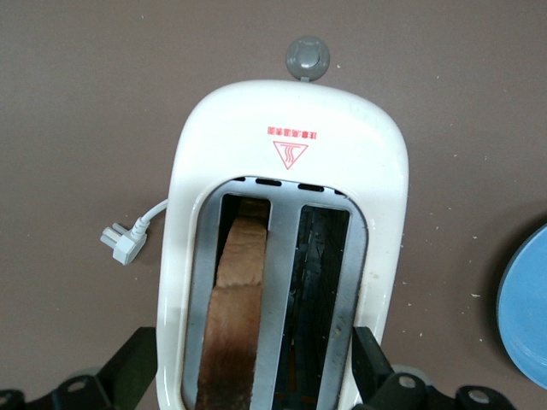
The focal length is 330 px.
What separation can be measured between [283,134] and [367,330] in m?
0.098

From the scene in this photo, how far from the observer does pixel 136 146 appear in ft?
1.077

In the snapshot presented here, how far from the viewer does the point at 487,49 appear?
303 mm

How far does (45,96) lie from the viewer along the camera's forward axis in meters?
0.325

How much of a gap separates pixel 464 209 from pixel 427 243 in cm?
4.9

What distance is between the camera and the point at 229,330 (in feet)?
0.372

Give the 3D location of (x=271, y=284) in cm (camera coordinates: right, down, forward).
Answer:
(-0.3, 4.1, 17.9)

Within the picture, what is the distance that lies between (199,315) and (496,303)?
313mm

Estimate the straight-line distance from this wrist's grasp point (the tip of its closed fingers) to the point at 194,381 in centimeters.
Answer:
5.8

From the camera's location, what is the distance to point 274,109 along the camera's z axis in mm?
162

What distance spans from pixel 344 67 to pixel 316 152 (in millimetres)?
187

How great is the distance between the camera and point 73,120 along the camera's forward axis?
327 millimetres

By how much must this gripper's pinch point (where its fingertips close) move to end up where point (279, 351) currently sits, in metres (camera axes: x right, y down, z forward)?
(0.012, 0.018, 0.021)

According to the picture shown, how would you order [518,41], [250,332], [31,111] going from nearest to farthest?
1. [250,332]
2. [518,41]
3. [31,111]

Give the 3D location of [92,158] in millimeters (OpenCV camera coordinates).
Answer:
(-185, -51, 332)

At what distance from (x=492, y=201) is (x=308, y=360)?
0.249 metres

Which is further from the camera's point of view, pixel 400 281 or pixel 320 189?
pixel 400 281

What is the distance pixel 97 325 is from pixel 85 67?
0.881 feet

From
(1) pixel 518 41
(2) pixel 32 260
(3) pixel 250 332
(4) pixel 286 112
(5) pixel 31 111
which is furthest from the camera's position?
(2) pixel 32 260

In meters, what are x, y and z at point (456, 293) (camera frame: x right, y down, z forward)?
(0.186, 0.087, 0.339)

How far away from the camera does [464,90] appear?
30.9cm

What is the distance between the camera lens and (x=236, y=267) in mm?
137

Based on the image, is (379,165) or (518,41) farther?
(518,41)

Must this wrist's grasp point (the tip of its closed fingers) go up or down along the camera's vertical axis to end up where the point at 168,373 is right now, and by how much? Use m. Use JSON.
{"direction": "down", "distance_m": 0.031}

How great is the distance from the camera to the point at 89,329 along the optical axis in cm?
36.1

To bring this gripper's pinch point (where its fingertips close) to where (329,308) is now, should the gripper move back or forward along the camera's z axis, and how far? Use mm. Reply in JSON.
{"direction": "forward", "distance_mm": 23}

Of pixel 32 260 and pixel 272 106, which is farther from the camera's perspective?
pixel 32 260
